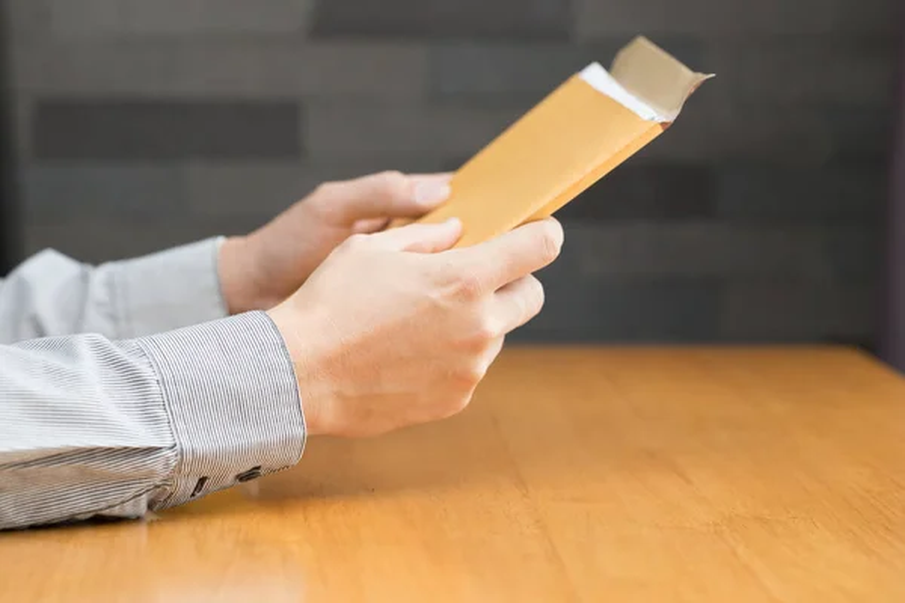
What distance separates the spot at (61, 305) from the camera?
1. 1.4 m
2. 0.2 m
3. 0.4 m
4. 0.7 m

1

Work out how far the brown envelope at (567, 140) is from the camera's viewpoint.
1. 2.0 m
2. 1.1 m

2

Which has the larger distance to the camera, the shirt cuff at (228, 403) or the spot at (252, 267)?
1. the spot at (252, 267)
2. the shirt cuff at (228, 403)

1

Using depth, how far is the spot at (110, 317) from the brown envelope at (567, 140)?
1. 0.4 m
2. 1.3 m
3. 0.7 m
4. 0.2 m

1

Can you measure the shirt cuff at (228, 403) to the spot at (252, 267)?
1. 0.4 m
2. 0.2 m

1

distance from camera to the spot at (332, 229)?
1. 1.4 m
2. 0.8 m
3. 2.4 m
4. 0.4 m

1

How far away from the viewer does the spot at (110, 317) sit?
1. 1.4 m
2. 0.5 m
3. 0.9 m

1

